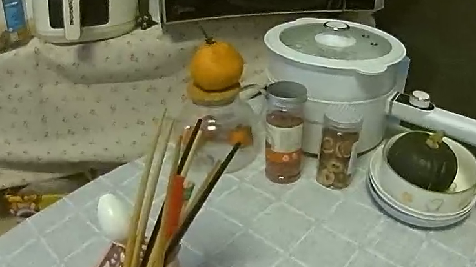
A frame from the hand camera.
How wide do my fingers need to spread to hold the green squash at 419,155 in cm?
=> 10.0 cm
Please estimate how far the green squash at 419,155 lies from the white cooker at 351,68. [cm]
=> 15.4 cm
